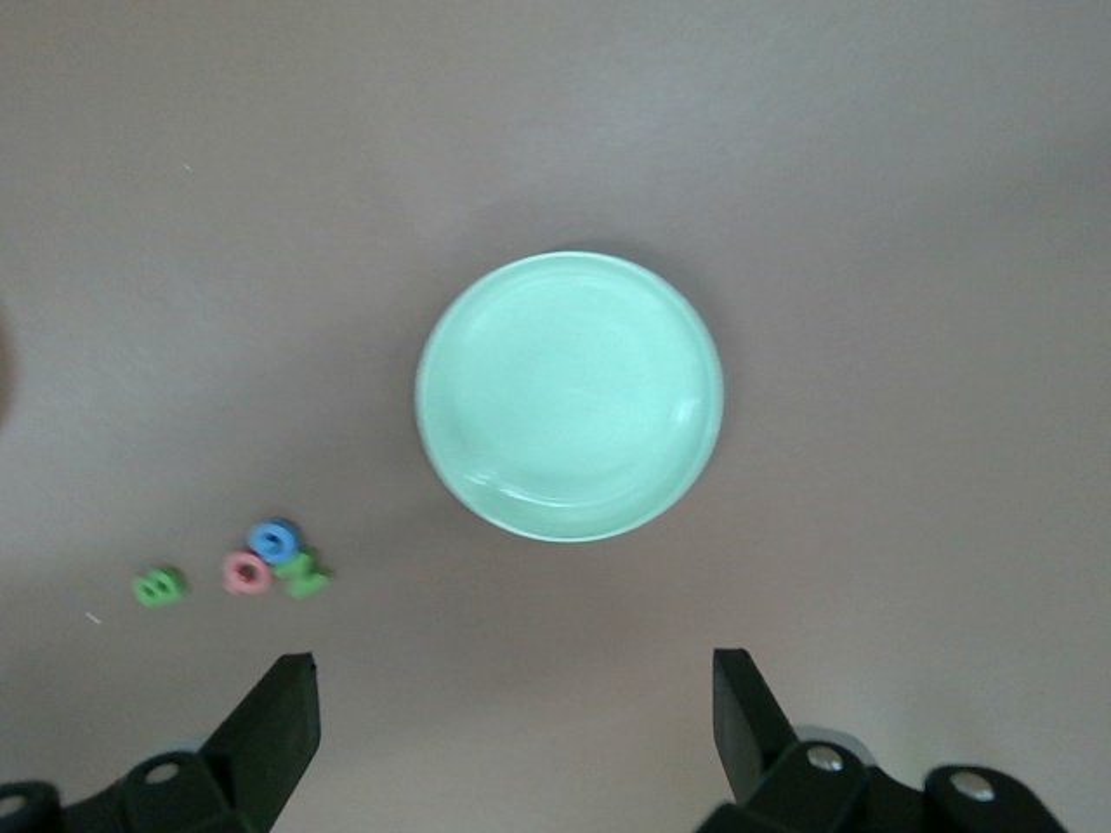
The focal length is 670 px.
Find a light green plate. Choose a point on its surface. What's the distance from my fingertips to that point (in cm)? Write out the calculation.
Where the fingertips would meet: at (515, 663), depth ≈ 16.4 cm
Light green plate: at (568, 377), depth ≈ 46.0 cm
Ahead = object depth - fingertip depth = 46.0 - 16.4 = 29.6 cm
Right of the fingertips ≈ 1.7 cm
Down from the fingertips ≈ -8.8 cm
Distance = √(ahead² + right² + down²) = √(29.6² + 1.7² + (-8.8)²) = 30.9 cm
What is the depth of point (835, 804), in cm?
9.3
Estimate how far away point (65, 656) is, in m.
0.529
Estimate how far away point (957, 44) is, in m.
0.403
